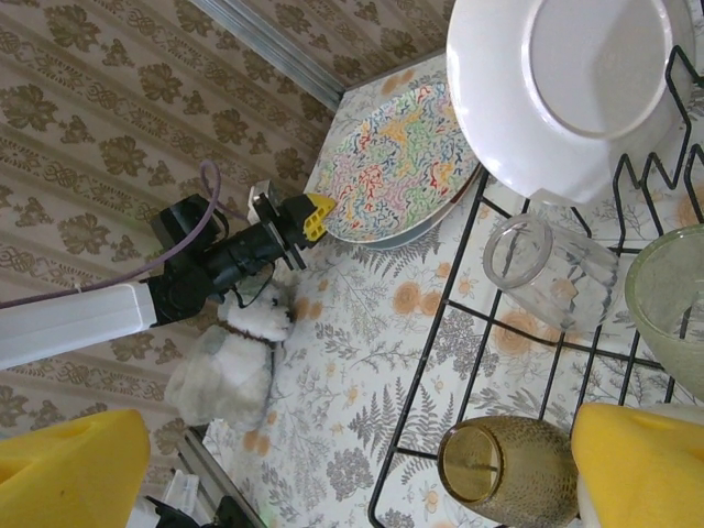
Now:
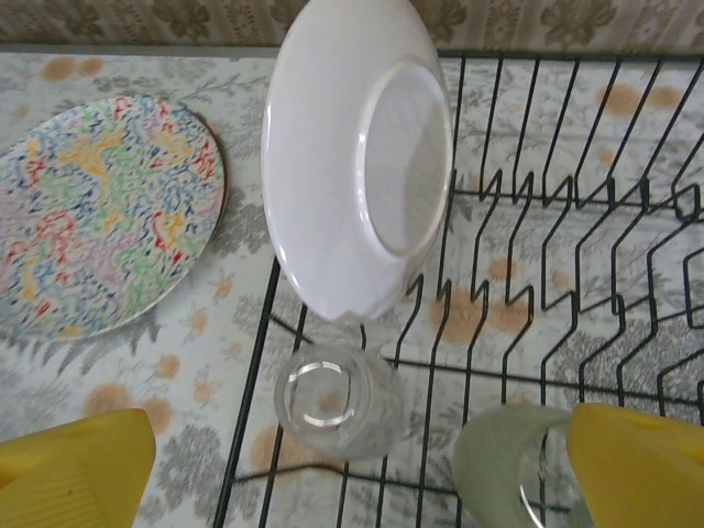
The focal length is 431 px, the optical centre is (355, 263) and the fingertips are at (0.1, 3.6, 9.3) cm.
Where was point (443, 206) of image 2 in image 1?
[663, 89]
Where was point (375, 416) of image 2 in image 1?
[562, 268]
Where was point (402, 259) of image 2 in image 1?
[597, 140]
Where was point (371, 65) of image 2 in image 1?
out of view
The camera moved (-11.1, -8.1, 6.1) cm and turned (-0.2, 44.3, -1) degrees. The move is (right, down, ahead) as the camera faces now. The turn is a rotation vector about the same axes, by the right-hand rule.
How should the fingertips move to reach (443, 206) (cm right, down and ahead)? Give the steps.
Match in image 1: (663, 89)
Lens distortion: small
Corrected for the turn = (663, 89) rotated by (0.2, -44.3, 1) degrees = (291, 120)
Parallax in x = 291 − 443 = -152 px
Pixels from centre = 291 − 355 = -64 px
Depth = (focal length × move right − pixels from centre × move ahead) ÷ parallax = (431 × (-11.1) − (-64) × 6.1) ÷ (-152) = (-4784.1 − (-390.4)) ÷ (-152) = -4393.7 ÷ (-152) = 28.9 cm
Right of the camera = (x − centre x) × depth ÷ focal length = (443 − 355) × 28.9 ÷ 431 = 5.9 cm
Down from the camera = (y − centre y) × depth ÷ focal length = (206 − 263) × 28.9 ÷ 431 = -3.8 cm
From the fingertips = (right, down, depth) − fingertips = (5.9, -3.8, 28.9) − (0.1, 3.6, 9.3) = (5.8, -7.4, 19.6) cm
Would the fingertips close on that exact spot? no
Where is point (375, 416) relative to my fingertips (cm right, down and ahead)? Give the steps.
Match in image 1: (562, 268)
Lens distortion: small
Corrected for the turn = (562, 268) rotated by (0.2, -44.3, 1) degrees = (209, 267)
Parallax in x = 209 − 375 = -166 px
Pixels from centre = 209 − 355 = -146 px
Depth = (focal length × move right − pixels from centre × move ahead) ÷ parallax = (431 × (-11.1) − (-146) × 6.1) ÷ (-166) = (-4784.1 − (-890.6)) ÷ (-166) = -3893.5 ÷ (-166) = 23.5 cm
Right of the camera = (x − centre x) × depth ÷ focal length = (375 − 355) × 23.5 ÷ 431 = 1.1 cm
Down from the camera = (y − centre y) × depth ÷ focal length = (416 − 263) × 23.5 ÷ 431 = 8.3 cm
From the fingertips = (right, down, depth) − fingertips = (1.1, 8.3, 23.5) − (0.1, 3.6, 9.3) = (1.0, 4.7, 14.2) cm
Would the fingertips close on that exact spot? no
